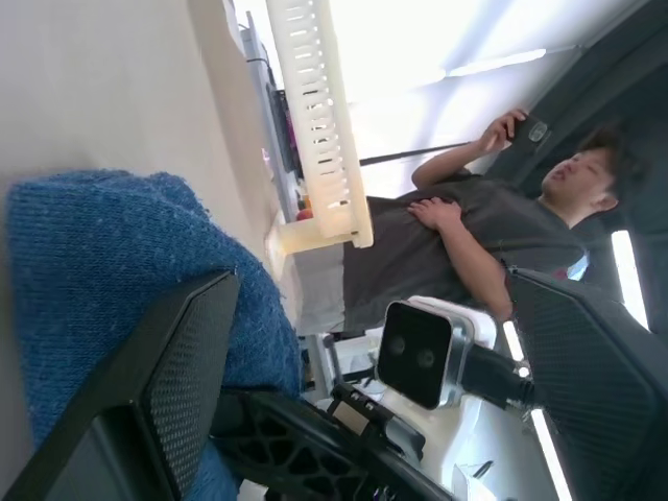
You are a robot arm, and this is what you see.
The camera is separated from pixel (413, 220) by 1.007 meters.
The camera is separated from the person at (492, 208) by 1.001 meters.
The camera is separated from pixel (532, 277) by 0.091 meters.
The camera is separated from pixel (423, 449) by 0.174 meters.
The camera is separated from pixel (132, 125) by 0.155 meters.
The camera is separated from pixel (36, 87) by 0.101 meters.
